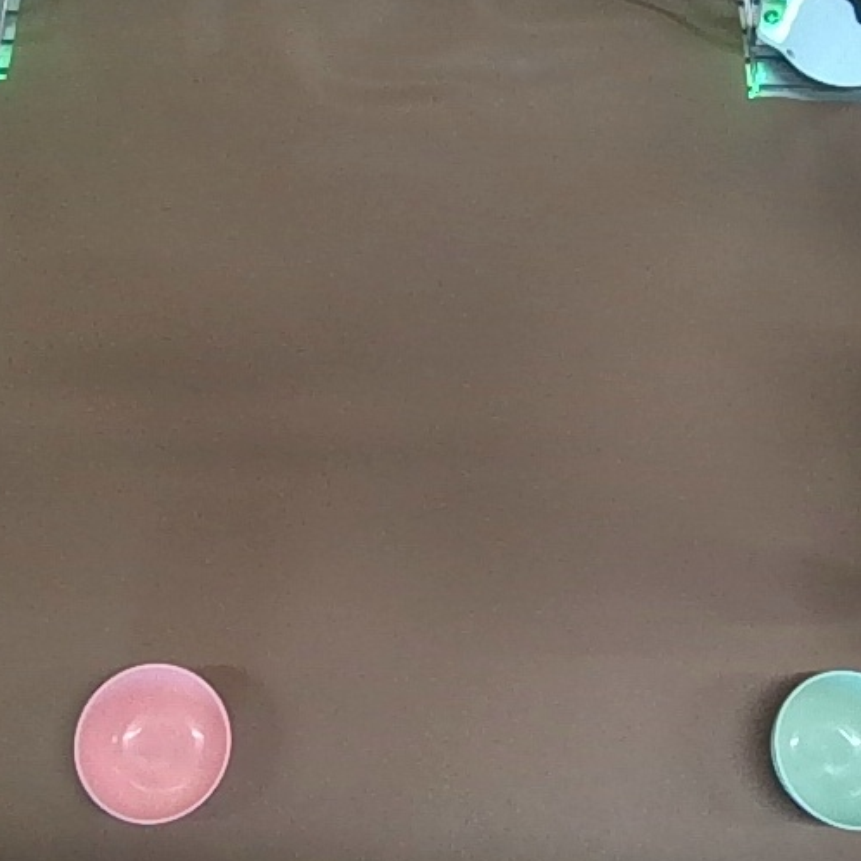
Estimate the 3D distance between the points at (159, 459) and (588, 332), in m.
0.45
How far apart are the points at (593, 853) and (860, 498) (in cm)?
42.9
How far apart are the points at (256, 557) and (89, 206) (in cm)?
42.8
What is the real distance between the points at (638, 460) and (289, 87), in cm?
55.2
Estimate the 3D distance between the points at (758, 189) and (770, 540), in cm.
38.9
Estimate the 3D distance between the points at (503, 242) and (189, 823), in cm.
65.6
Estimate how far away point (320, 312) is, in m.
1.16
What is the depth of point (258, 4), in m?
1.26
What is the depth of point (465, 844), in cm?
99.4
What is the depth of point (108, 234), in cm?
118.7
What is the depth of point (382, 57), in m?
1.25
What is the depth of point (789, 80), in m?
1.26
